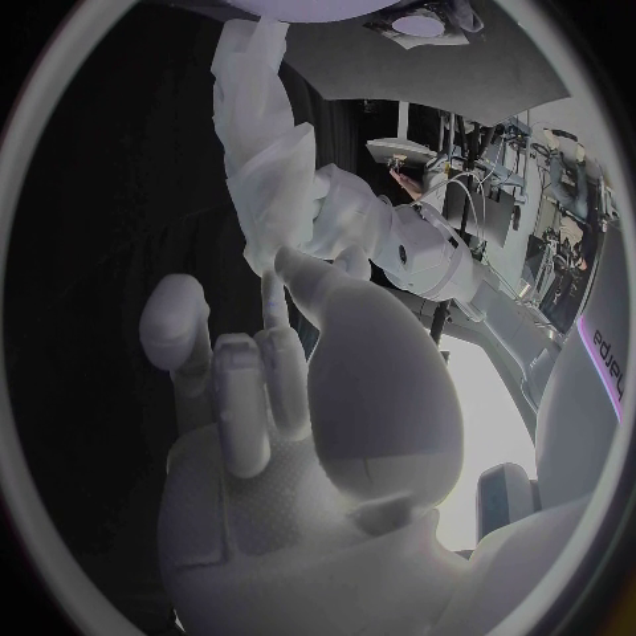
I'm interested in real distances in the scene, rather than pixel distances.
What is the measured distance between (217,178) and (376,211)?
63.6 centimetres

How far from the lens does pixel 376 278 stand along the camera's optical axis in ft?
9.006

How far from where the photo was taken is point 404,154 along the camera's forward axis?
3.978 feet

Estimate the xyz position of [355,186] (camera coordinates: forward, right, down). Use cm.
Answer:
(17.5, 4.7, -11.6)

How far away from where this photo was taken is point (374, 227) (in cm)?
19.6

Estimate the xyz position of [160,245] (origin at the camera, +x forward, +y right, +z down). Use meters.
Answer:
(0.414, -0.466, -0.176)

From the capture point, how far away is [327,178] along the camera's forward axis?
16.4 cm

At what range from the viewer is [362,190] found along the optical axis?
0.178 metres

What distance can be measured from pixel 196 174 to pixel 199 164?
28mm

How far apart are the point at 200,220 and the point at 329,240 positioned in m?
0.568

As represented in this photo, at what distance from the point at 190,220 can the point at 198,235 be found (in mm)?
54

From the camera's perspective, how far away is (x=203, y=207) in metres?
0.520

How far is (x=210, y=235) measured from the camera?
1.917 ft

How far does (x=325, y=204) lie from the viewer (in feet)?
0.576

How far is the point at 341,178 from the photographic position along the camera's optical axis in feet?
0.555

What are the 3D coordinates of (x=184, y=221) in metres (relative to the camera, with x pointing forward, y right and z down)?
(0.470, -0.424, -0.253)
